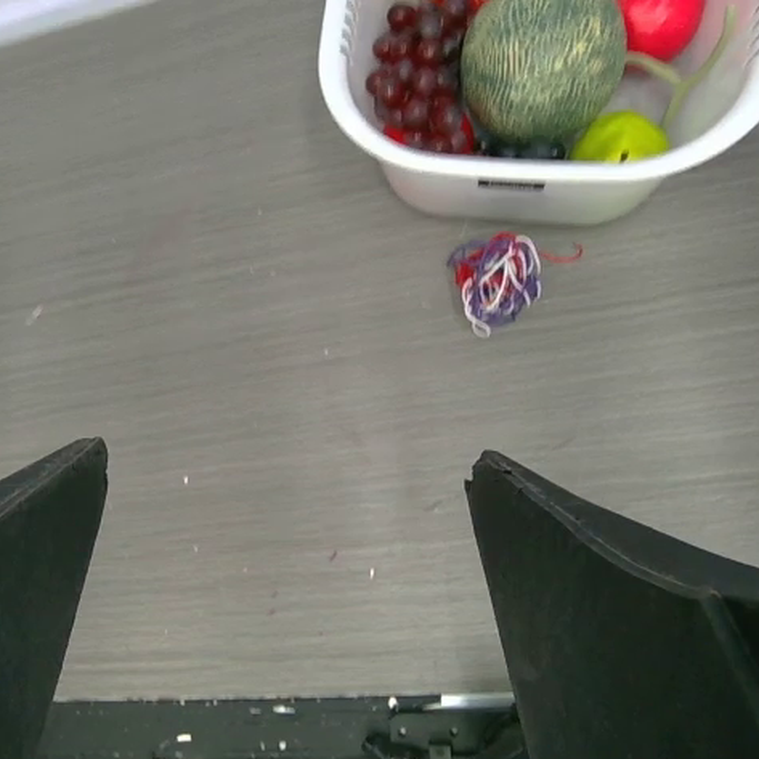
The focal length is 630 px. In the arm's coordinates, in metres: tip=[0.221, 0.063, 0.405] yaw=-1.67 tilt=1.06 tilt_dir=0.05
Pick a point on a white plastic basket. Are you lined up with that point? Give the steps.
White plastic basket: pixel (488, 188)
Spot straight below the gripper: (415, 482)
Error right in the picture ≈ 0.065 m
Error up in the picture ≈ 0.209 m
Picture right, in the arm's axes = (cos(yaw), sin(yaw)) = (cos(-1.67), sin(-1.67)) = (-0.099, -0.995)
Picture up, in the arm's axes = (-sin(yaw), cos(yaw)) = (0.995, -0.099)
Move = error right · picture right + error up · picture up = 0.065 · (-0.099, -0.995) + 0.209 · (0.995, -0.099) = (0.202, -0.085) m
Target = tip + move = (0.221, 0.063) + (0.202, -0.085) = (0.423, -0.022) m
Length of the move = √(0.202² + (-0.085)²) = 0.219 m
Lined up (within 0.02 m)? 0.219 ≥ 0.02, so no
